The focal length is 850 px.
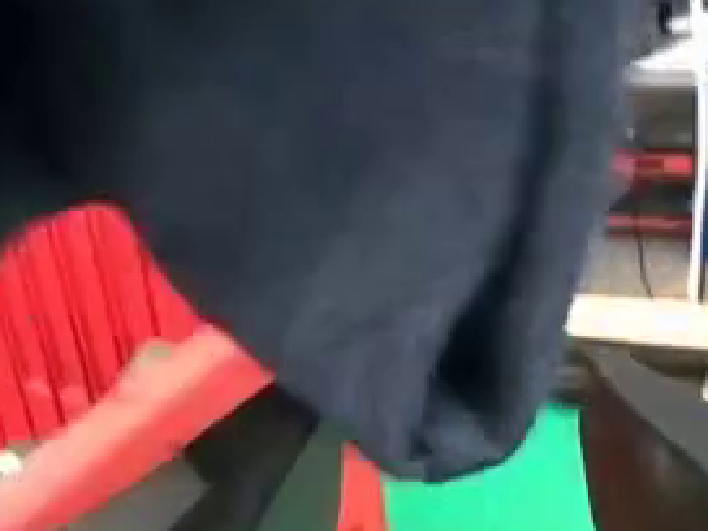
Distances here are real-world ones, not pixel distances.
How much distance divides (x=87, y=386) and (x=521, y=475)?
26.5 centimetres

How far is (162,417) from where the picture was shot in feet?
0.759

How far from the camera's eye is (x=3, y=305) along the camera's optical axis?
515 millimetres

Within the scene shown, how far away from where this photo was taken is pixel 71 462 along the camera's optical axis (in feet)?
0.691

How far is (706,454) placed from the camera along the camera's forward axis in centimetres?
7.6

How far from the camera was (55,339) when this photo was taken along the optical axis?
502 millimetres

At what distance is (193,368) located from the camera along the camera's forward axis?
24.7cm

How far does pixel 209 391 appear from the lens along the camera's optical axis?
246 mm

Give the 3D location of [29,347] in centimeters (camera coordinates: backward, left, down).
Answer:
(-51.7, 19.8, 5.0)

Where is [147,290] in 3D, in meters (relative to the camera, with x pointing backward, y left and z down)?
(-0.449, 0.109, 0.013)

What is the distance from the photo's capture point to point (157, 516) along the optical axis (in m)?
0.065

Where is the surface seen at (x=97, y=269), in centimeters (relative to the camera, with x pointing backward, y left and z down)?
(-46.2, 14.0, 0.2)

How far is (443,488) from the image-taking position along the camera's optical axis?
1.670ft
